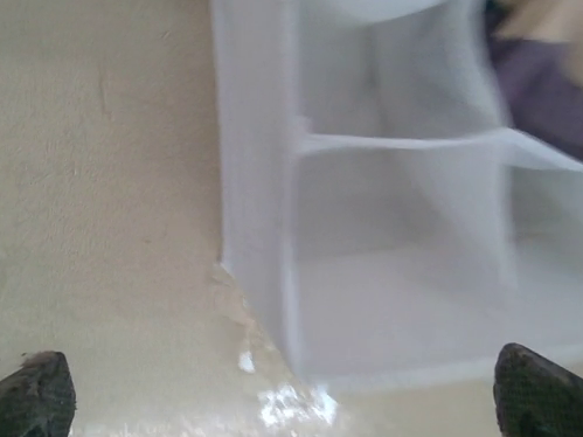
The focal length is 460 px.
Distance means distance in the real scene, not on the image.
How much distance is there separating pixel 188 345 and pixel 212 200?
71 millimetres

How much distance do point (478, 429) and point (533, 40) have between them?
0.237 meters

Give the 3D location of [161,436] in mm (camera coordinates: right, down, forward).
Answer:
(-63, 106, 220)

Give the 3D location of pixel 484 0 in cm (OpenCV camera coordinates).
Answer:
(6.7, -7.5, 15.8)

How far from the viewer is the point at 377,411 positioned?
0.262m

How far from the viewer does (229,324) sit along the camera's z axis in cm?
22.4

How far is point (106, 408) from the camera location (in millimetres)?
208

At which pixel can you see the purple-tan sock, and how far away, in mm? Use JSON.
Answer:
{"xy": [555, 89], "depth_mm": 178}

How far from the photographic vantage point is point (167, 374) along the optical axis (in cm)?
21.6

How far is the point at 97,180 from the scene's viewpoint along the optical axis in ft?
0.635

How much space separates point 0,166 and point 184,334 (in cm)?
10.8

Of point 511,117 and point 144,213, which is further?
point 144,213

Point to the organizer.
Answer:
[257, 182]

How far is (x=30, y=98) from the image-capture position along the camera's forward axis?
180 mm

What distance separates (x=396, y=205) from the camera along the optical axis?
0.236 m

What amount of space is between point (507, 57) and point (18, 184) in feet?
0.638

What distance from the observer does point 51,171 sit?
0.613ft

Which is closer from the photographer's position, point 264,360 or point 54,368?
point 54,368

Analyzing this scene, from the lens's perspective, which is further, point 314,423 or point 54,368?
point 314,423
